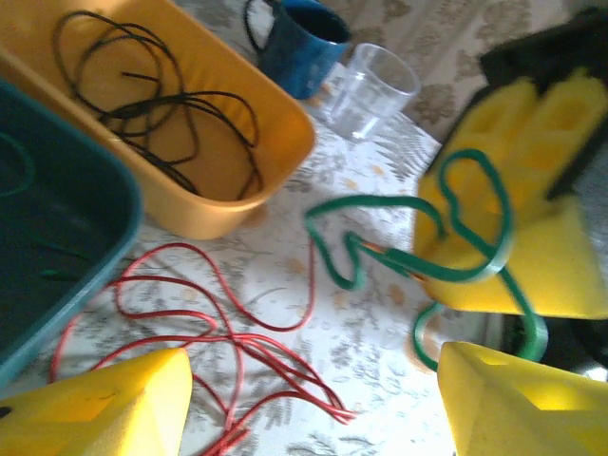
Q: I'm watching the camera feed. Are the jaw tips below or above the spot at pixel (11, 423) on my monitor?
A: The jaw tips appear above the spot at pixel (11, 423) in the picture.
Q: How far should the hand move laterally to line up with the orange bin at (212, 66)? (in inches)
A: 3.7 inches to the left, approximately.
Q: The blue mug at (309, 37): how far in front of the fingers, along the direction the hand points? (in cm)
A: 36.2 centimeters.
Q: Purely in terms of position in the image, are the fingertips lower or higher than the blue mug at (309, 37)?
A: The fingertips are lower in the image.
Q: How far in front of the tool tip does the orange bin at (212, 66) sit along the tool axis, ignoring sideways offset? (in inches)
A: Roughly 12.2 inches ahead of the tips.
